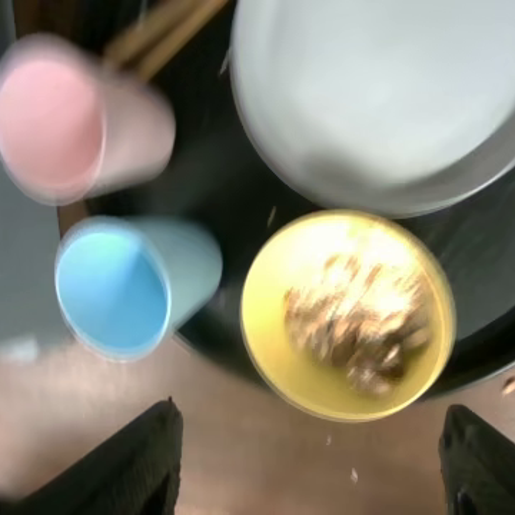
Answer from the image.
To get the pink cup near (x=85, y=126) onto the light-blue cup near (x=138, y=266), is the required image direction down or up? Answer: down
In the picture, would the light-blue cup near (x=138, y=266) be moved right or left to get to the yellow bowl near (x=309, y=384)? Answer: right
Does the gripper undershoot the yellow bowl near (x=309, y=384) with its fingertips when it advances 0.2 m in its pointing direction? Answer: no
